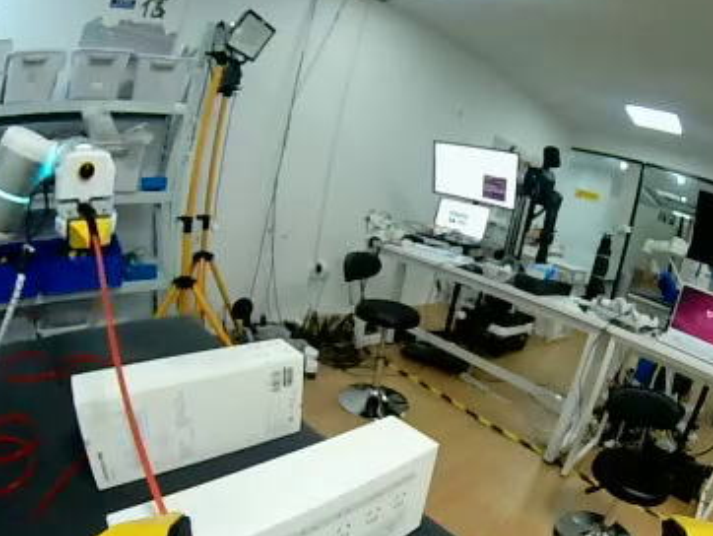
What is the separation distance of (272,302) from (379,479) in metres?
2.747

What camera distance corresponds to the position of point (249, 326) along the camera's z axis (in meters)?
2.156

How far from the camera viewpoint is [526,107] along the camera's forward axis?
456.4cm

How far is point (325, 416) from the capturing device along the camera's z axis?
1.967m

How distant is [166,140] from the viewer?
2119mm

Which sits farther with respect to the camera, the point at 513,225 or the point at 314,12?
the point at 513,225

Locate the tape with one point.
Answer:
(123, 383)

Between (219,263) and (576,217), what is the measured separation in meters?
4.833

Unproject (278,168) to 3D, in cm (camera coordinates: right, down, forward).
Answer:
(-54.0, -68.5, 276.1)

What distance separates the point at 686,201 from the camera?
4.177 m

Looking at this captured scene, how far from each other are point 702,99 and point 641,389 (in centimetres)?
305.4

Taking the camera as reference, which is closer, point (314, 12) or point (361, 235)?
point (314, 12)

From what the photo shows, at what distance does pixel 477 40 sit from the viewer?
3.344 meters

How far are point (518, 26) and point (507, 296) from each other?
2401mm

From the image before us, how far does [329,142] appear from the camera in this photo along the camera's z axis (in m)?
2.979

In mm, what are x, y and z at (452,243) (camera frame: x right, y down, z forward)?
(581, -158, 2514)

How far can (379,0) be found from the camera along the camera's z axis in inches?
112.75

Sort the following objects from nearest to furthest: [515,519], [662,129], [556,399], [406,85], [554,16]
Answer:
1. [515,519]
2. [556,399]
3. [554,16]
4. [406,85]
5. [662,129]
